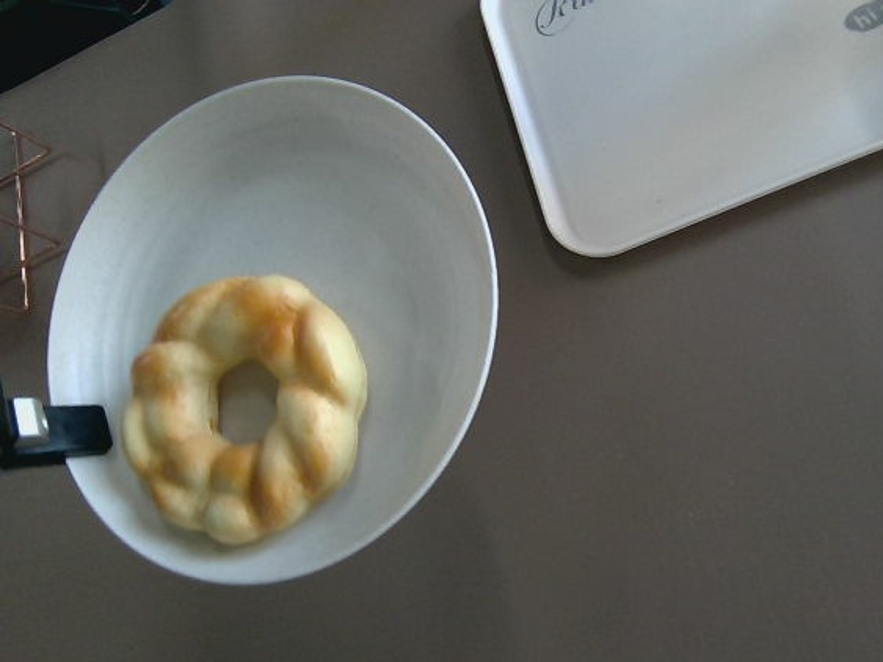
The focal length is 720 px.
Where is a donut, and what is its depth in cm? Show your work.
Location: (239, 493)
Endpoints: (137, 473), (354, 337)
Apparent size = √((354 - 137)² + (473 - 337)²) = 256 px
Actual size ≈ 7.5 cm
Depth = focal length × actual size / apparent size = 720 × 7.5 / 256 = 21.1 cm
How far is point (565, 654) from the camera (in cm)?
38.6
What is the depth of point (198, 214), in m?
0.239
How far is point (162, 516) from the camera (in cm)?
21.4
